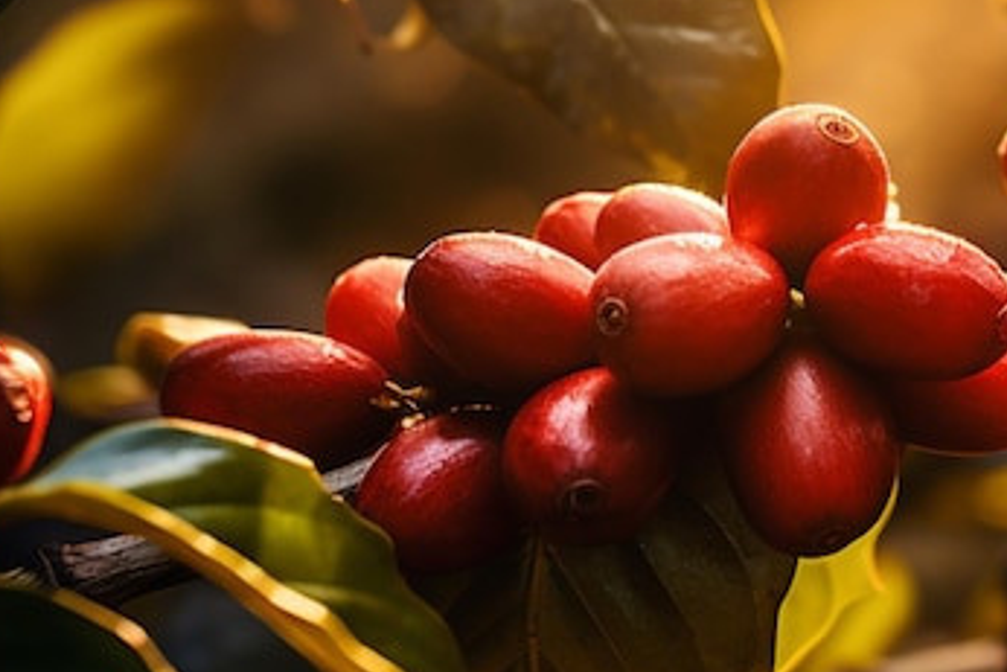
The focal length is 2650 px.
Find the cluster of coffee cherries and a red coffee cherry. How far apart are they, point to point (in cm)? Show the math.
Cluster of coffee cherries: at (647, 359), depth ≈ 17.9 cm
Red coffee cherry: at (283, 391), depth ≈ 18.8 cm
Difference across the image ≈ 2.7 cm
Depth difference = 18.8 - 17.9 = 0.9 cm
Total distance = √(difference across the image² + depth difference²) = √(2.7² + 0.9²) = 2.8 cm
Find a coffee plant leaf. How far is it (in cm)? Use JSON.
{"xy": [301, 600], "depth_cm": 15.9}
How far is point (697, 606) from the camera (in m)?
0.192
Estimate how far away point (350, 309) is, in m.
0.201
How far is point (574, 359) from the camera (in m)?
0.190
